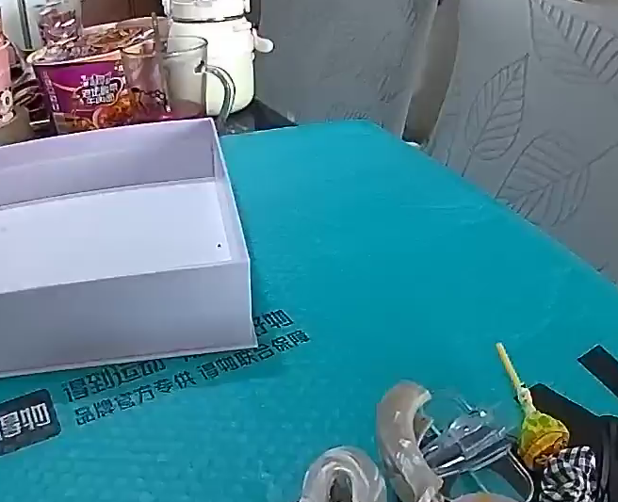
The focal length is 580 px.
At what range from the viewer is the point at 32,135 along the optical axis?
0.58m

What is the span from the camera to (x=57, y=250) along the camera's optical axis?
39.6cm

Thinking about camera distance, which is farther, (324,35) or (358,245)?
(324,35)

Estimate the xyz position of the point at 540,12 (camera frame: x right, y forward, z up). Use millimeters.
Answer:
(258, 570, 273)

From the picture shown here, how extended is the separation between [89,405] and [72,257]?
0.476ft

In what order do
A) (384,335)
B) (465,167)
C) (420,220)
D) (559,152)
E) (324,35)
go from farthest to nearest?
(324,35) → (465,167) → (559,152) → (420,220) → (384,335)

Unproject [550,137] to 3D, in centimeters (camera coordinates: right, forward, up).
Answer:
(25.1, 56.0, 12.7)

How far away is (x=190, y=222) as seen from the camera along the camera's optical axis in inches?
16.87

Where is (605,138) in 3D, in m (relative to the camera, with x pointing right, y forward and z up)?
(0.295, 0.519, 0.124)

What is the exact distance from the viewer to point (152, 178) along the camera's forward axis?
479 mm

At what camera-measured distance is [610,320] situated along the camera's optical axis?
35.2 cm

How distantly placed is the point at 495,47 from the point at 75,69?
442 mm

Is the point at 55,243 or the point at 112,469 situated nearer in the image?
the point at 112,469

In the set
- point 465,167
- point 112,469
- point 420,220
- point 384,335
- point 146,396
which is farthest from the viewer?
point 465,167

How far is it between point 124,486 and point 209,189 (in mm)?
285

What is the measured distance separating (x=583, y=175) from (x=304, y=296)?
0.35 m

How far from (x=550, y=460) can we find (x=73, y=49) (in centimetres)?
59.4

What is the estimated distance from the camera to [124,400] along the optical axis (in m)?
0.28

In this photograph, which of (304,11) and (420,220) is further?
(304,11)

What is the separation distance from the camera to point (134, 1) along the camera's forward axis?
12.035ft

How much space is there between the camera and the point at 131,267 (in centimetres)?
37.7

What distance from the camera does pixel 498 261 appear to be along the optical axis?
0.40m

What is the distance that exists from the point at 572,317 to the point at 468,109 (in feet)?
1.10
